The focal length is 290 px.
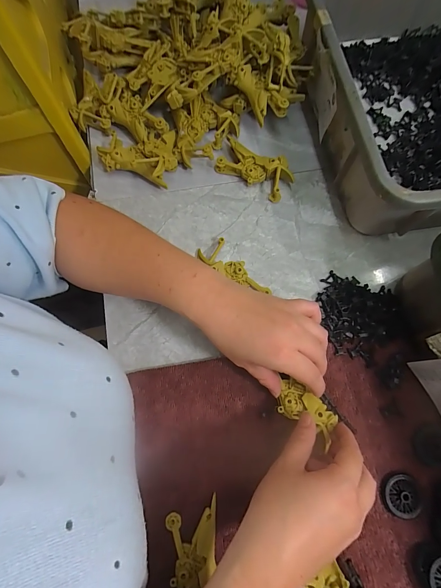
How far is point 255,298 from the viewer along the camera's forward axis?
26.2 centimetres

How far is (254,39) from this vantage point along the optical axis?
1.185 feet

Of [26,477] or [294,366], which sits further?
[294,366]

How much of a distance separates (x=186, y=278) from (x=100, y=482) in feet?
0.536

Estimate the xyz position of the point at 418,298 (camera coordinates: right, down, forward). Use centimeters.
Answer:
(21.0, 0.5, 31.2)

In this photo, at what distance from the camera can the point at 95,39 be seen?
415mm

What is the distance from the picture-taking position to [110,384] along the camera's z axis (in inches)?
9.69

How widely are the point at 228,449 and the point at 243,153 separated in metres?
0.349

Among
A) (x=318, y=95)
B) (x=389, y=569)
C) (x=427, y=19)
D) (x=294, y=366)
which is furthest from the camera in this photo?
(x=427, y=19)

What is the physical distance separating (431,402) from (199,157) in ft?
1.296

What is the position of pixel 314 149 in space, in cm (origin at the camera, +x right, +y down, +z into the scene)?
(13.3, -20.5, 41.7)

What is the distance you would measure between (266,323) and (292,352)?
1.25 inches

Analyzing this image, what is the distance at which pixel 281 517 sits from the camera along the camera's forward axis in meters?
0.199

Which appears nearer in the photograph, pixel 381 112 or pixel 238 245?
pixel 238 245

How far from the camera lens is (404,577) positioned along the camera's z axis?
266 millimetres

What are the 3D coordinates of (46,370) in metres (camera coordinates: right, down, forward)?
(-0.123, 0.054, 0.207)

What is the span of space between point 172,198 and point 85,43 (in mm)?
243

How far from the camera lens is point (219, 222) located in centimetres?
37.3

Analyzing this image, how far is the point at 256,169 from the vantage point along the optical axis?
0.379 m

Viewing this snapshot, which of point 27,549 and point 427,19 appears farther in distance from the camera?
point 427,19

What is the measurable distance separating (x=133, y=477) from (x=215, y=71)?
0.445 meters

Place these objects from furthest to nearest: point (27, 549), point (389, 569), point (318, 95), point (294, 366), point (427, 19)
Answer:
1. point (427, 19)
2. point (318, 95)
3. point (389, 569)
4. point (294, 366)
5. point (27, 549)

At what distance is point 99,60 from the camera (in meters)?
0.424
